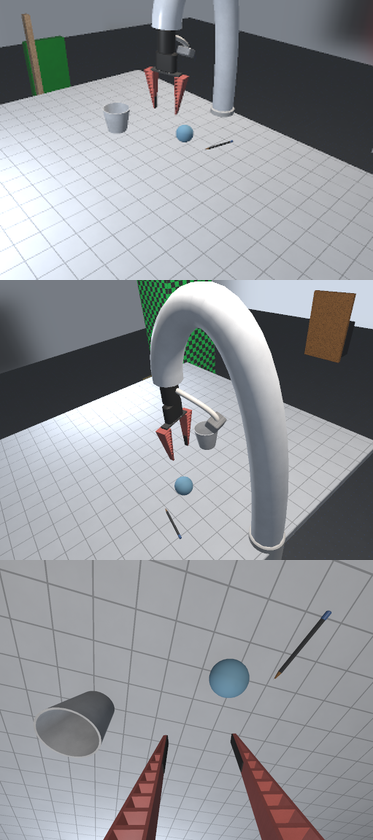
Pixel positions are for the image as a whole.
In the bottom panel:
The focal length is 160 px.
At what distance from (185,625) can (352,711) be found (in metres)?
0.34

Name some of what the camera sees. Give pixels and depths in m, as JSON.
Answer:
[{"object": "ball", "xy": [229, 678], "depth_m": 0.204}, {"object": "pencil", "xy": [303, 642], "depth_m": 0.229}, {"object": "cup", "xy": [73, 727], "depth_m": 0.264}]

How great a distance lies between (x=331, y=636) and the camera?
9.07 inches

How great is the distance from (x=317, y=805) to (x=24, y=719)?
2.361 feet

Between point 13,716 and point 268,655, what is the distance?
46.6cm

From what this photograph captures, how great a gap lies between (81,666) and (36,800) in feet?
1.42

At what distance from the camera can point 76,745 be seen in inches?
9.84

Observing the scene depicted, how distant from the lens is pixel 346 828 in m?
0.49

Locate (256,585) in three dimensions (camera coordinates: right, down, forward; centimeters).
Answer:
(9.1, -14.6, 20.2)

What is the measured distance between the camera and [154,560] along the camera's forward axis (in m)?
0.19

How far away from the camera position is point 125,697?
0.28m

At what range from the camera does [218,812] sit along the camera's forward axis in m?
0.45

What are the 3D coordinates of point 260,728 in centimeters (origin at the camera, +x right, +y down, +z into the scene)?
(14.5, 5.6, 30.9)

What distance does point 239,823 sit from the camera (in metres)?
0.47

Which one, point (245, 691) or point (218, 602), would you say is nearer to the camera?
point (218, 602)

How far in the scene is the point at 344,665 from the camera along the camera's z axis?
25.0 cm

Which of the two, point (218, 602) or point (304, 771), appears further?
point (304, 771)
